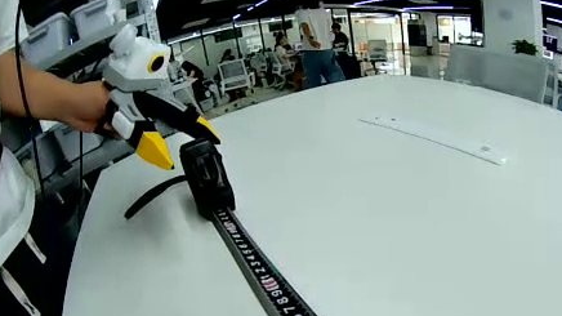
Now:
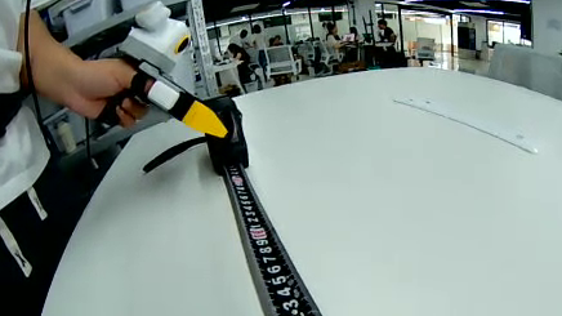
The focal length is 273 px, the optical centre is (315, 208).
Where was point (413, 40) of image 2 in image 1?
[363, 42]
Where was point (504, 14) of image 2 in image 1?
[454, 9]
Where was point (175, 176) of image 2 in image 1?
[161, 221]
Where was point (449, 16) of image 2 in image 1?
[398, 14]
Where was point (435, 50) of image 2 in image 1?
[386, 51]
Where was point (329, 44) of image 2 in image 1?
[279, 55]
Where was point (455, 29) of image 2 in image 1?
[405, 27]
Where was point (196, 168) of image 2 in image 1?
[181, 212]
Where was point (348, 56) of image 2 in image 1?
[300, 64]
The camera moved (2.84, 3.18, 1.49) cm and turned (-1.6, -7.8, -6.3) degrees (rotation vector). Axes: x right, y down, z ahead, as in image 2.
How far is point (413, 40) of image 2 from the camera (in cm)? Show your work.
In image 1: (363, 42)
Lens distortion: too large to triangulate
Estimated depth ≈ 490.6 cm
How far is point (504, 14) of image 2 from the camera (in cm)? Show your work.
In image 1: (454, 9)
Lens distortion: too large to triangulate
Estimated depth ≈ 398.5 cm
